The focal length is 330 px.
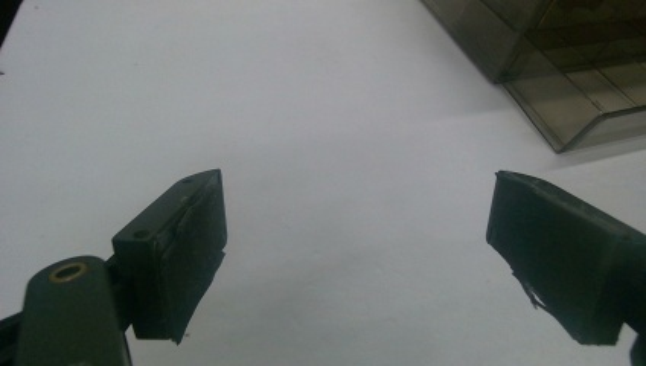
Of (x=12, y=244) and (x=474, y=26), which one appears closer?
(x=12, y=244)

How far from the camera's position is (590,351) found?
0.405 feet

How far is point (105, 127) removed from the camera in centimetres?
17.6

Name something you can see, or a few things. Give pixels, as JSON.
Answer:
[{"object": "box", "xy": [566, 69]}]

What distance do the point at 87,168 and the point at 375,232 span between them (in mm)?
142

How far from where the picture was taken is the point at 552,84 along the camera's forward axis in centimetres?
18.5

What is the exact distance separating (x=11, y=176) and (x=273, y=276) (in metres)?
0.14

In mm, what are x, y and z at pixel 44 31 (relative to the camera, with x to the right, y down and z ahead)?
(-189, -103, 223)

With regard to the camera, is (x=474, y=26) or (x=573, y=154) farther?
(x=474, y=26)

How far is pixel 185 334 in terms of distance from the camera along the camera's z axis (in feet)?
0.40

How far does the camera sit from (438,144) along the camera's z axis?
0.18m

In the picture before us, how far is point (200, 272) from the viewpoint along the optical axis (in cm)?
7.7

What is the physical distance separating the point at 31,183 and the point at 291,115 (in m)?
0.13

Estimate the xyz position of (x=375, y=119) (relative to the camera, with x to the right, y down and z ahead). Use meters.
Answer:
(0.030, -0.037, 0.192)

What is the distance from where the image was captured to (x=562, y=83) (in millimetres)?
179

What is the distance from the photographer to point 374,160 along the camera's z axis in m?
0.17

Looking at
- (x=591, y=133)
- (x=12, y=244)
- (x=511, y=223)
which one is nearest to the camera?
(x=511, y=223)

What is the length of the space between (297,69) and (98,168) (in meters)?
0.13
